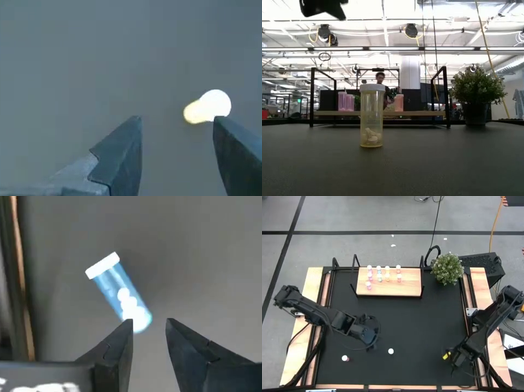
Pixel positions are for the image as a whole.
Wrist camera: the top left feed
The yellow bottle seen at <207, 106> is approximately 2.6 centimetres in width.
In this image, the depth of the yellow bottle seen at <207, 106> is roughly 24.3 centimetres.
